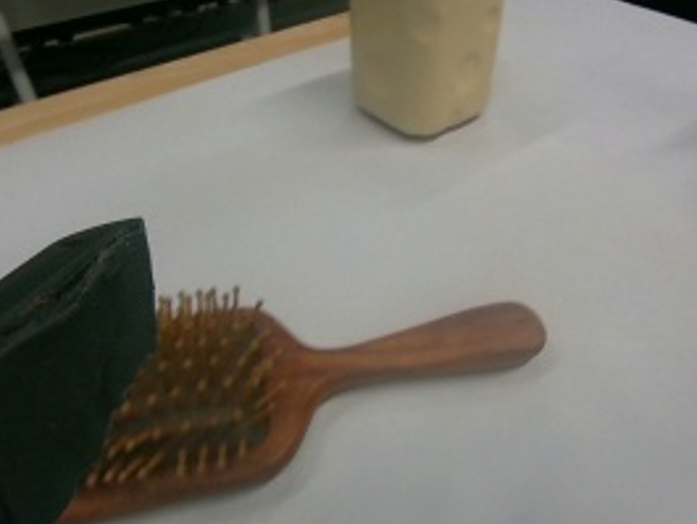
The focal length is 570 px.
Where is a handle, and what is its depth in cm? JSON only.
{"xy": [487, 338], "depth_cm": 24.8}
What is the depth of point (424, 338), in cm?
24.7
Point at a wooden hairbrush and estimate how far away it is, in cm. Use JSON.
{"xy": [232, 385], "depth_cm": 22.0}
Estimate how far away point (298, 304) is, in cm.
28.6
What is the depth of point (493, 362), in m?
0.247
